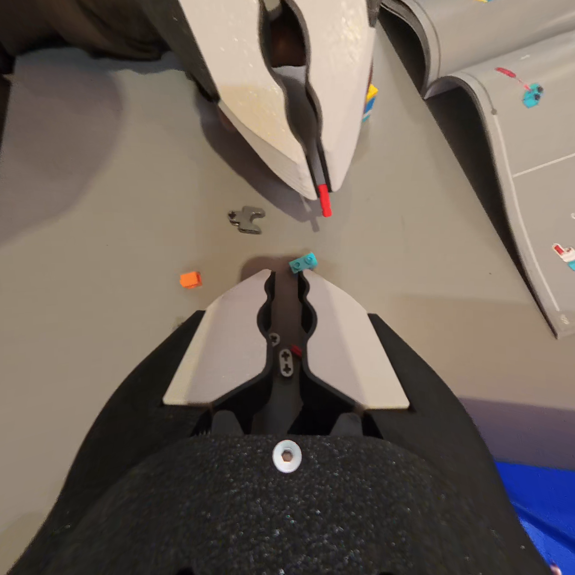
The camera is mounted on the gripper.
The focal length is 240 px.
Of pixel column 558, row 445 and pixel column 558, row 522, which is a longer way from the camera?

Pixel column 558, row 445.

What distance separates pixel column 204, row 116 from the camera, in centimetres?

About 18.1 cm.

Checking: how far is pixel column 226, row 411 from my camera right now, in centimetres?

About 6.0 cm.

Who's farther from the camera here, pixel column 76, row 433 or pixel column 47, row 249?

Pixel column 47, row 249.

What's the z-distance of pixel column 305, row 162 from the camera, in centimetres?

About 10.4 cm.

